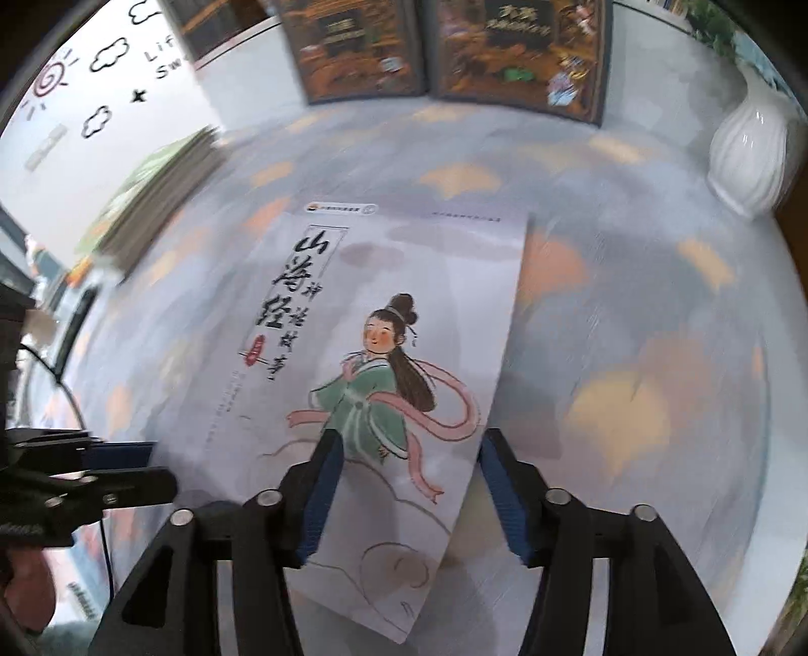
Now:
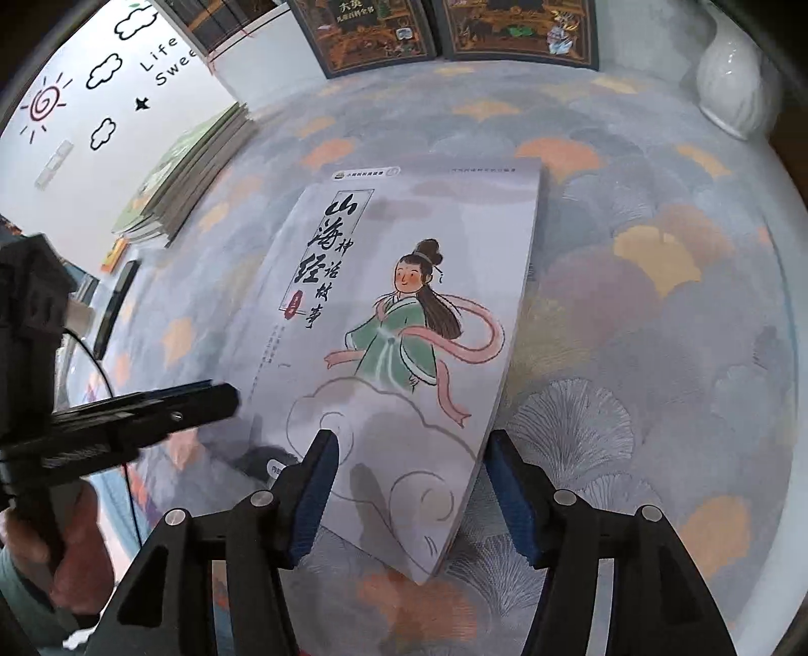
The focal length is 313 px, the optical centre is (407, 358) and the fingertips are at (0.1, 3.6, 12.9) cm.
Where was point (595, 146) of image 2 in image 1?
[586, 221]
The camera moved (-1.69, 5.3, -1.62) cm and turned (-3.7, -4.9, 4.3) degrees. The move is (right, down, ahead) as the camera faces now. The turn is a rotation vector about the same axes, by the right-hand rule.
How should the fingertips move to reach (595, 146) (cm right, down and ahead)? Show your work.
Match in image 1: (586, 221)
Lens distortion: too large to triangulate
Depth ≈ 15.0 cm
Right of the camera ≈ 13.1 cm
Down from the camera ≈ -14.8 cm
From the fingertips = (right, down, depth) - fingertips = (13.1, -14.8, 15.0) - (0.1, 3.6, 12.9) = (13.0, -18.4, 2.1) cm
Between the fingers? no
